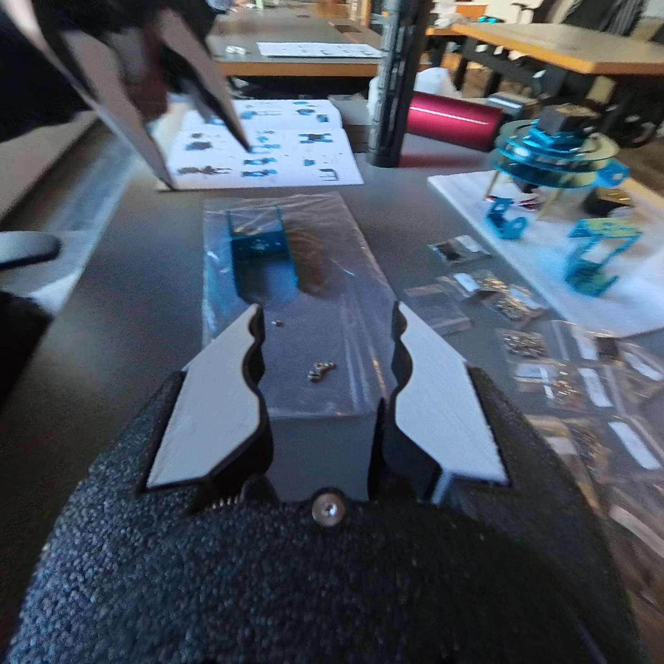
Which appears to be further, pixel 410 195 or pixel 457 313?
pixel 410 195

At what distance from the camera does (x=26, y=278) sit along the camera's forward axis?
1314mm

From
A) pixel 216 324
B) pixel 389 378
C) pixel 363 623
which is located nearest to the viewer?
pixel 363 623

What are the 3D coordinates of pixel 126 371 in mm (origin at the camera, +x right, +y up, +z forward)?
(-155, -30, 211)

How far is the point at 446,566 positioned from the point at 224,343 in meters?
0.09

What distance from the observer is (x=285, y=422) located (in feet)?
0.63

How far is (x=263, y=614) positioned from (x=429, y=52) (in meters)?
3.22

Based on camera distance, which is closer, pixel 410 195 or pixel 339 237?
pixel 339 237

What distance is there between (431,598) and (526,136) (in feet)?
1.48

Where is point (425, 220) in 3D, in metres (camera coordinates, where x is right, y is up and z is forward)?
(0.118, 0.141, 0.352)

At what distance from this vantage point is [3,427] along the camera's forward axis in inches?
7.20

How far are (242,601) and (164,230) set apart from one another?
0.37 metres

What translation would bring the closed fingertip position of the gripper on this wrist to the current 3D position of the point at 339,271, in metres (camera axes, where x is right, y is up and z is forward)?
(0.008, 0.048, 0.136)

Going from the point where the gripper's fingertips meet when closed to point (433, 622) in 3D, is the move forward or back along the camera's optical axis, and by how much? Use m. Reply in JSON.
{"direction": "back", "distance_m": 0.113}

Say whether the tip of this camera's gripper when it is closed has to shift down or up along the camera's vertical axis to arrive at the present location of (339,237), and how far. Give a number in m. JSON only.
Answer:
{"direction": "up", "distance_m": 0.096}

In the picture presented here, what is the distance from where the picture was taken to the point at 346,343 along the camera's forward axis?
233 mm

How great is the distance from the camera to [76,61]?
0.19 m

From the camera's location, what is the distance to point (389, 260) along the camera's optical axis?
0.30 m

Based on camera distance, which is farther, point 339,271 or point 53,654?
point 339,271

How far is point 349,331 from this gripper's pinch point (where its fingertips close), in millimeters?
91

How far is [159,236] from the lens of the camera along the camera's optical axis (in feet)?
1.03

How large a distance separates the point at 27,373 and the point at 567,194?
0.63 m

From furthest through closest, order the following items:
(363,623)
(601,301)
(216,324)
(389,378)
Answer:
1. (601,301)
2. (216,324)
3. (389,378)
4. (363,623)

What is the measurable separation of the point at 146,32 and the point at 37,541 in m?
0.34

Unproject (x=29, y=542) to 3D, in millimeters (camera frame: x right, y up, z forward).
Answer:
(-160, -111, 147)

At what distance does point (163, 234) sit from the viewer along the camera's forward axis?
0.32 meters

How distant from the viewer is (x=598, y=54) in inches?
44.99
